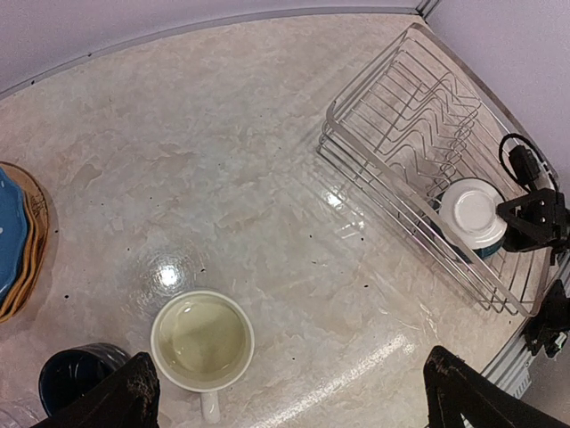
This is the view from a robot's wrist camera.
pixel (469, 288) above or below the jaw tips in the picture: Above.
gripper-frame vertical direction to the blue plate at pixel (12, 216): Down.
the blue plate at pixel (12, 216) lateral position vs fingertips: Left: 28.8 cm.
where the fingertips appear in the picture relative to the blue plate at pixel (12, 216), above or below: Below.
